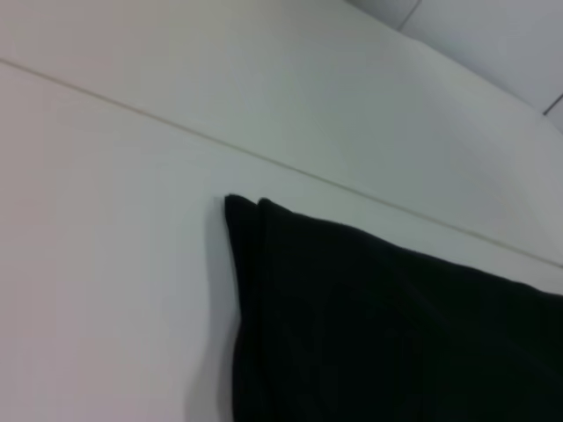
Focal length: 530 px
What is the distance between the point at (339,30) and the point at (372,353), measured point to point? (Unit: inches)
23.3
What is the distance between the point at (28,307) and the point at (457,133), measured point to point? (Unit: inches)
24.2
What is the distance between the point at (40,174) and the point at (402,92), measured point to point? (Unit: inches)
21.2
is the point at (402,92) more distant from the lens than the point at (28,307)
yes
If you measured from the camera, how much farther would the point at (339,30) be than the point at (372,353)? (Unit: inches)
19.5
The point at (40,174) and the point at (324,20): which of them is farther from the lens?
point at (324,20)
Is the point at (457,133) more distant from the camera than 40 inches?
no
